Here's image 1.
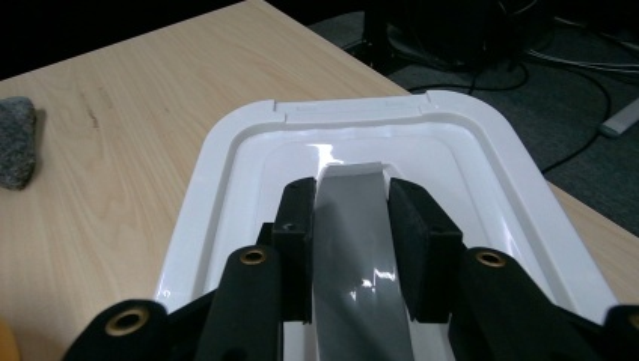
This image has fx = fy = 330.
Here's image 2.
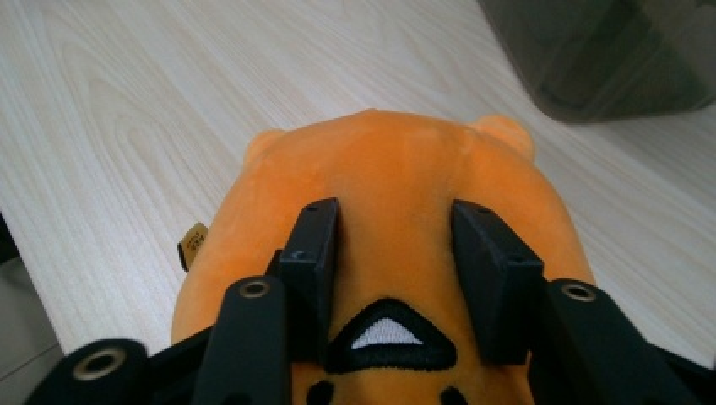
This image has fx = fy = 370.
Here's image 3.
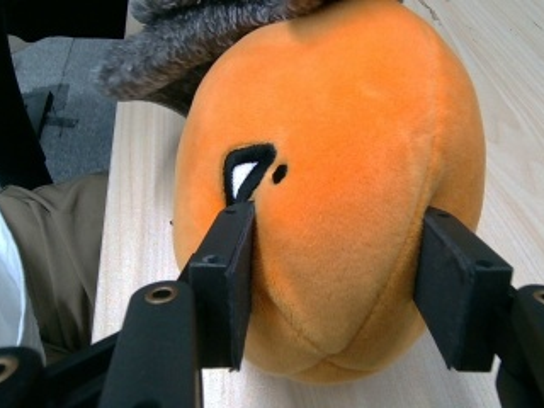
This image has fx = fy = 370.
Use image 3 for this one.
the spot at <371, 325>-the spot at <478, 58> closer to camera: the spot at <371, 325>
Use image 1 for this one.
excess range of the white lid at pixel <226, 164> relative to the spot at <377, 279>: 86 millimeters
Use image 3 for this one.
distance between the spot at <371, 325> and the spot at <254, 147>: 53 millimeters
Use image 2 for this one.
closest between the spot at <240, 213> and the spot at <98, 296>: the spot at <240, 213>
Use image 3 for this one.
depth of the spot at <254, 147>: 98 millimeters
